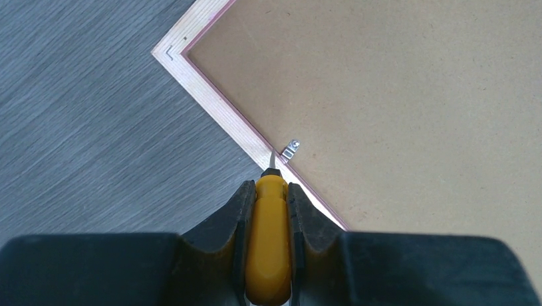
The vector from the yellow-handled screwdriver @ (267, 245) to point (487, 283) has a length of 7 centimetres.
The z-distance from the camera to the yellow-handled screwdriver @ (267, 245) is 9 centimetres.
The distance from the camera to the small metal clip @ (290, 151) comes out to 23 centimetres.
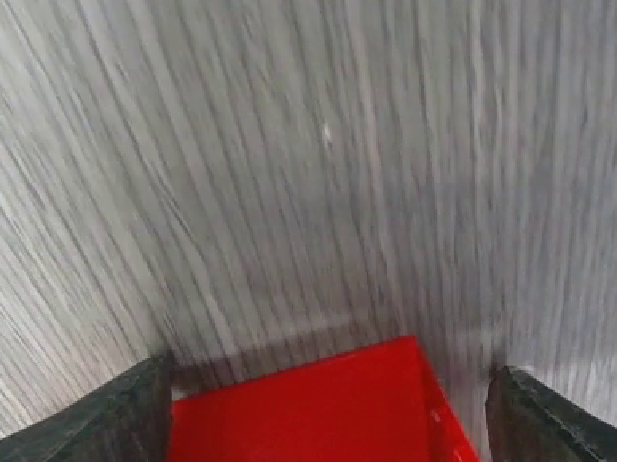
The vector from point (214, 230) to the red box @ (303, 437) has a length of 4 centimetres.
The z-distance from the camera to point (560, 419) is 10 centimetres.
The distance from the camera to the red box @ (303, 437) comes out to 13 centimetres.
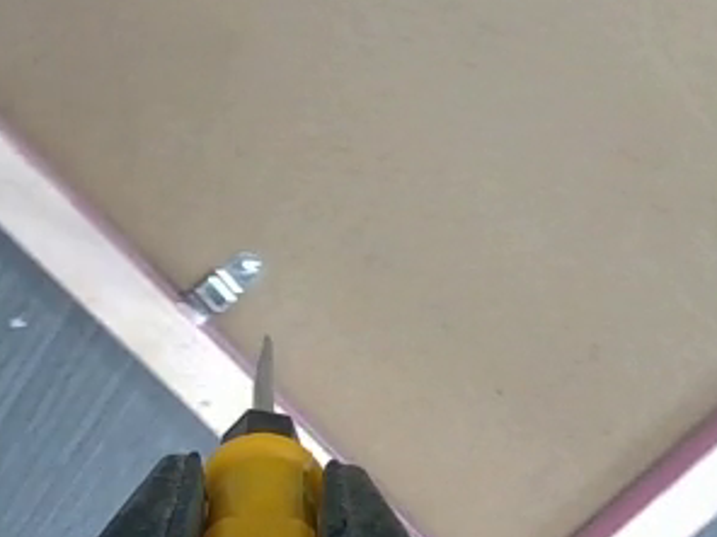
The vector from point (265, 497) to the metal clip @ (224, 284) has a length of 13 centimetres.
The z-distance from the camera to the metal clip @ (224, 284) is 25 centimetres.
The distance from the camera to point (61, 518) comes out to 26 centimetres.
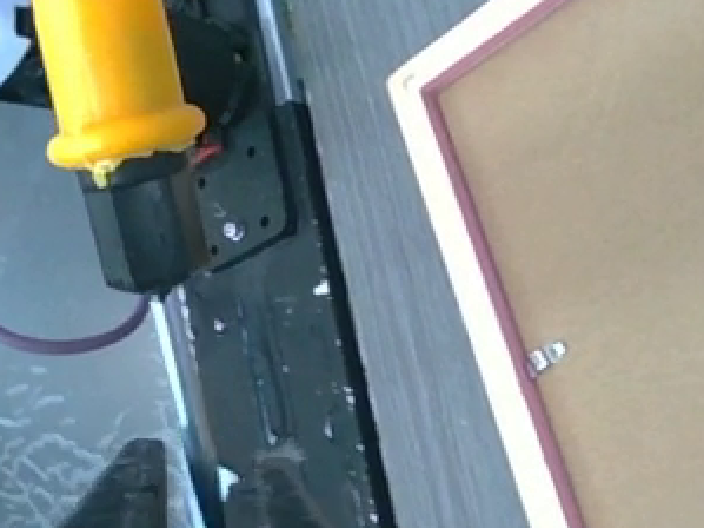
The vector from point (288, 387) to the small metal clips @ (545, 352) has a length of 15 centimetres.
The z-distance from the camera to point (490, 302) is 43 centimetres.
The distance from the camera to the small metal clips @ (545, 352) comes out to 42 centimetres.
